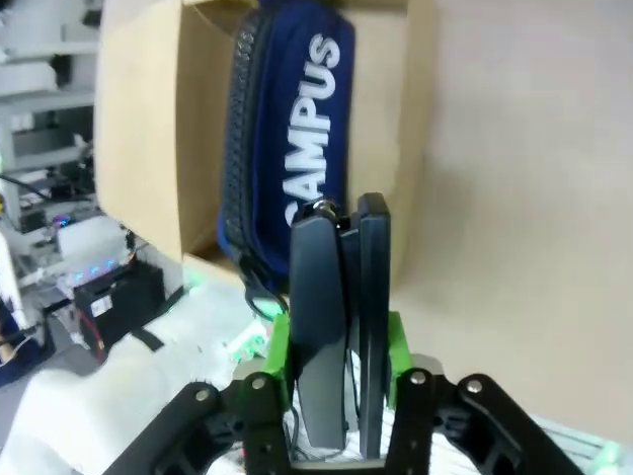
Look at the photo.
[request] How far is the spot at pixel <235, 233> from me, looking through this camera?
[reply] Around 9.7 inches.
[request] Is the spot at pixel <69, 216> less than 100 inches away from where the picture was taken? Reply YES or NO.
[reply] YES.
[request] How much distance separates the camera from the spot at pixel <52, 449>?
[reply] Around 12.0 inches.
